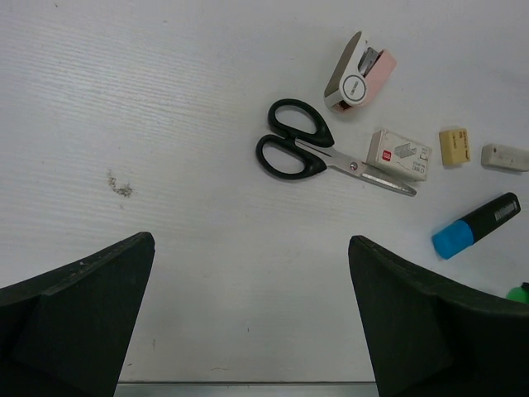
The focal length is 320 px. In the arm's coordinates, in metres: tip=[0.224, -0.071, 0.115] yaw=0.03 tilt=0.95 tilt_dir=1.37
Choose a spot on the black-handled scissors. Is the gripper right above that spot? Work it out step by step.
Black-handled scissors: pixel (297, 152)
Where the gripper would land: (214, 228)
Offset right in the image ≈ 0.066 m
Offset up in the image ≈ 0.061 m
Image right, in the arm's axes = (cos(yaw), sin(yaw)) = (cos(0.03), sin(0.03)) = (1.000, 0.030)
Image up, in the arm's axes = (-sin(yaw), cos(yaw)) = (-0.030, 1.000)
Move = offset right * image right + offset up * image up = 0.066 * (1.000, 0.030) + 0.061 * (-0.030, 1.000) = (0.064, 0.063) m
Target = tip + move = (0.224, -0.071) + (0.064, 0.063) = (0.288, -0.008) m
Distance to move = sqrt(0.064^2 + 0.063^2) = 0.090 m
Lined up (within 0.02 m)? 0.090 >= 0.02, so no
